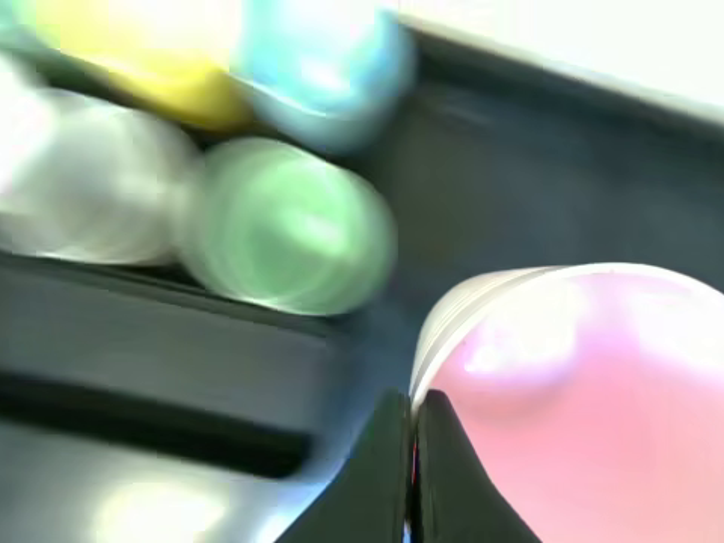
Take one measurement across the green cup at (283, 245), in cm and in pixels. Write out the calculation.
Actual size ~ 7.9 cm
Edges: (268, 306), (307, 153)
Apparent size = sqrt((307 - 268)**2 + (306 - 153)**2) = 158 px
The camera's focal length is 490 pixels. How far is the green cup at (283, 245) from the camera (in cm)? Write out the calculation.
Depth = focal length * actual size / apparent size = 490 * 7.9 / 158 = 24.5 cm
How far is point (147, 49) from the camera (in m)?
0.238
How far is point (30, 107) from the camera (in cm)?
22.1
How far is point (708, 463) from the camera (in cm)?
10.6
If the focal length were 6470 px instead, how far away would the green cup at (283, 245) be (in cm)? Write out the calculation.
Depth = focal length * actual size / apparent size = 6470 * 7.9 / 158 = 323.5 cm
